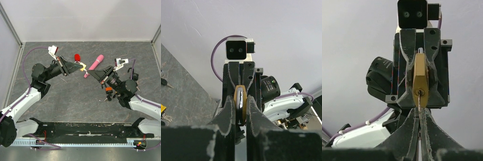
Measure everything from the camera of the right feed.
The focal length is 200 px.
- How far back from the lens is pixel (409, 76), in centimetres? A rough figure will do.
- About 18 cm.
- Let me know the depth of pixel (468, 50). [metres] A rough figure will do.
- About 0.73 m.
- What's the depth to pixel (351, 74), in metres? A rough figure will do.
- About 0.80 m.
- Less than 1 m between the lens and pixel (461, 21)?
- Yes.
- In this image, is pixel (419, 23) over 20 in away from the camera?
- No.
